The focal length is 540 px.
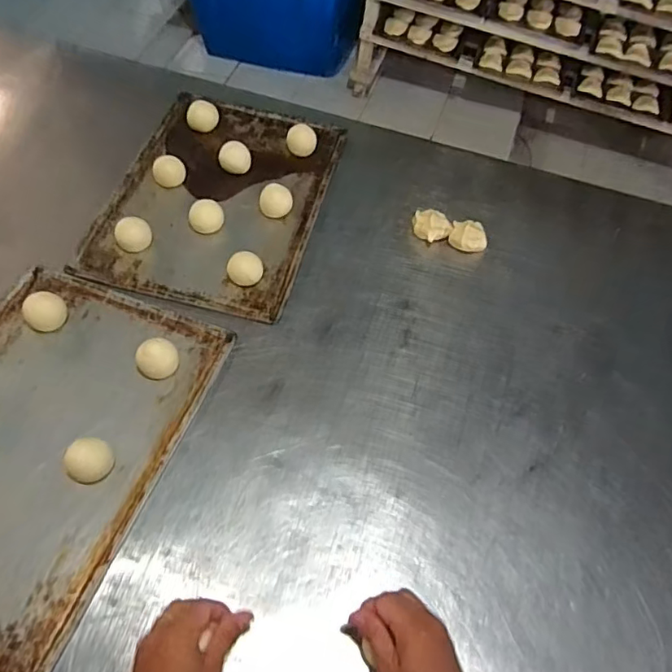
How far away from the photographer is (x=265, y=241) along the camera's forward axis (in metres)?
0.864

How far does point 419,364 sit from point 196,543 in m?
0.366

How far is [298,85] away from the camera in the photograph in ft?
7.780

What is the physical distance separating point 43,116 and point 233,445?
0.755 metres

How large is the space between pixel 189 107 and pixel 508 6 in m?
1.435

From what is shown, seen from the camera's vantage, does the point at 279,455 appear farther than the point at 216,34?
No

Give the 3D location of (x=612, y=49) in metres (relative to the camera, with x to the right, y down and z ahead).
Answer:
(0.939, -0.975, 1.842)

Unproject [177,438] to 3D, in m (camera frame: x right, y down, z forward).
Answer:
(-0.197, 0.127, 0.676)

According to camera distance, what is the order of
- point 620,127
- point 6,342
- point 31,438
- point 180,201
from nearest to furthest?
point 31,438
point 6,342
point 180,201
point 620,127

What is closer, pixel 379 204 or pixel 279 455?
pixel 279 455

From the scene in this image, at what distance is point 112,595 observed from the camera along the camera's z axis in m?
0.573

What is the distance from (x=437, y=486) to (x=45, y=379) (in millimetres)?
523

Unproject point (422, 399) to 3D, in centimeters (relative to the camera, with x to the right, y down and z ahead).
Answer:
(11.5, 8.5, 72.1)

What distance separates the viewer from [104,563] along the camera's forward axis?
58.9 cm

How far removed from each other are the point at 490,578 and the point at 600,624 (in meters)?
0.121

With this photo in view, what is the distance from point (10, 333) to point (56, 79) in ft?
1.997

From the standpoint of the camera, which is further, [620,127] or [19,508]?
[620,127]

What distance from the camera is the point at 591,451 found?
70.3 centimetres

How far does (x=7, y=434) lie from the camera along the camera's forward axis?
2.199ft

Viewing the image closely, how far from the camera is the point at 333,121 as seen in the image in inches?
40.31

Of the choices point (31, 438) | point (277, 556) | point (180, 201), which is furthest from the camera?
point (180, 201)

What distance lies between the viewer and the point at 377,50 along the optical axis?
214.3cm

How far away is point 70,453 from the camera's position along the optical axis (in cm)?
62.3
